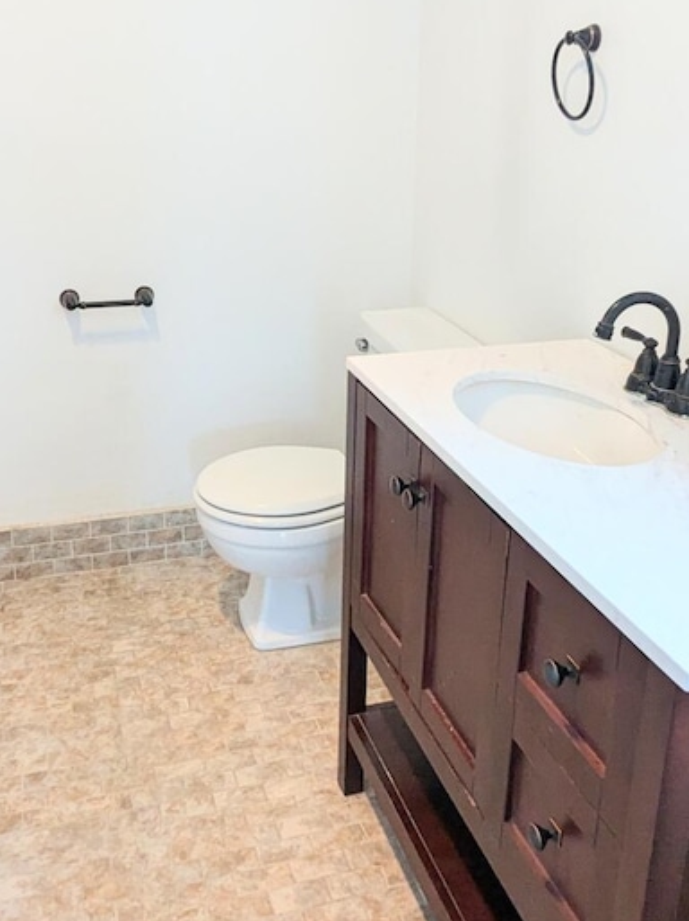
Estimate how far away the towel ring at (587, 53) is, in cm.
177.9
